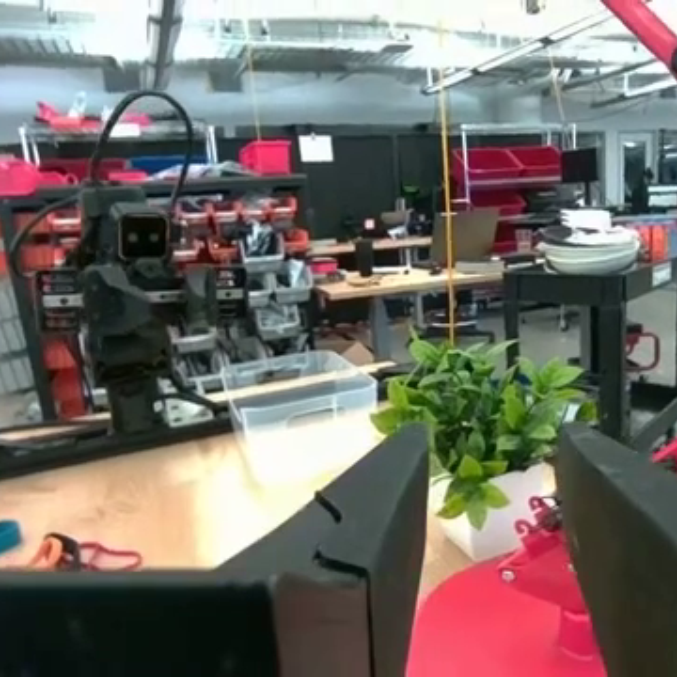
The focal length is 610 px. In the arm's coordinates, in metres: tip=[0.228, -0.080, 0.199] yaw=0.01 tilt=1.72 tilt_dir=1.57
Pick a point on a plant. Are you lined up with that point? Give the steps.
Plant: pixel (491, 414)
Going straight down, the gripper lands: below the picture
Gap right in the picture ≈ 0.021 m
Gap up in the picture ≈ 0.277 m
Picture right, in the arm's axes = (cos(yaw), sin(yaw)) = (cos(0.01), sin(0.01)) = (1.000, 0.010)
Picture up, in the arm's axes = (-sin(yaw), cos(yaw)) = (-0.010, 1.000)
Move = gap right × picture right + gap up × picture up = 0.021 × (1.000, 0.010) + 0.277 × (-0.010, 1.000) = (0.018, 0.277) m
New position = tip + move = (0.228, -0.080) + (0.018, 0.277) = (0.246, 0.197) m
Length of the move = √(0.018² + 0.277²) = 0.278 m
Lined up (within 0.02 m)? 0.278 ≥ 0.02, so no
